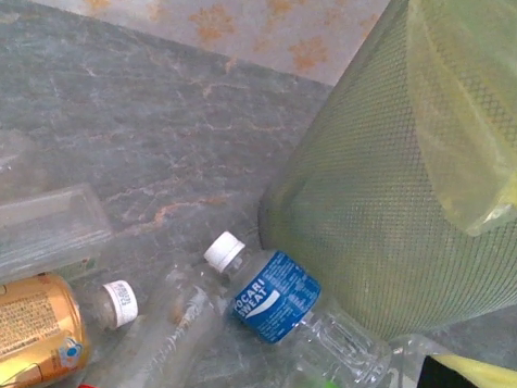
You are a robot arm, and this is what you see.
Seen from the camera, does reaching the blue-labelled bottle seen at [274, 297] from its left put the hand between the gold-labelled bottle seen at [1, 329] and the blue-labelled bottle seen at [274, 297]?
Yes
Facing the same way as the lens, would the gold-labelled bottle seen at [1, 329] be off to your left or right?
Left
